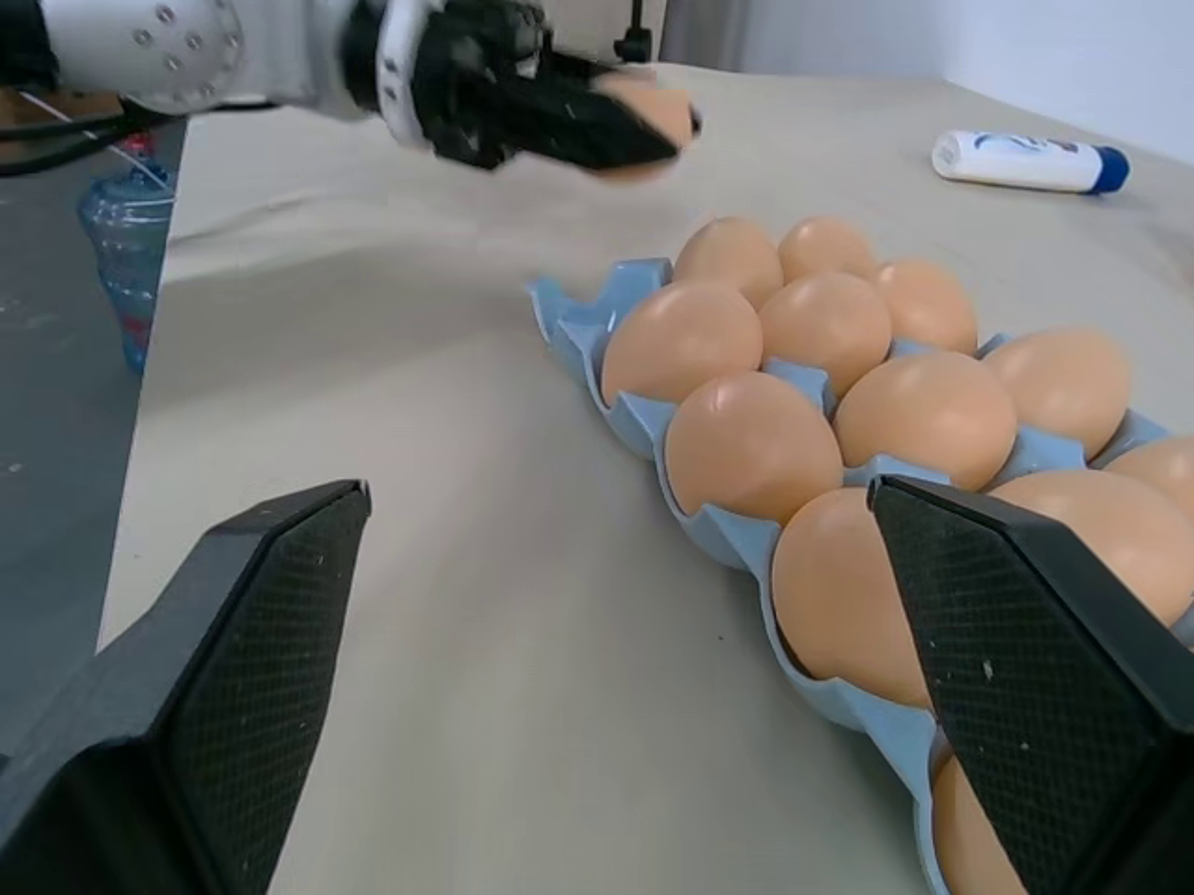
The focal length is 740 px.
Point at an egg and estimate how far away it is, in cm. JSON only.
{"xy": [749, 448], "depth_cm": 17.0}
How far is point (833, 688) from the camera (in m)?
0.136
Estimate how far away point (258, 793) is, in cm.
6.7
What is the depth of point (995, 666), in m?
0.074
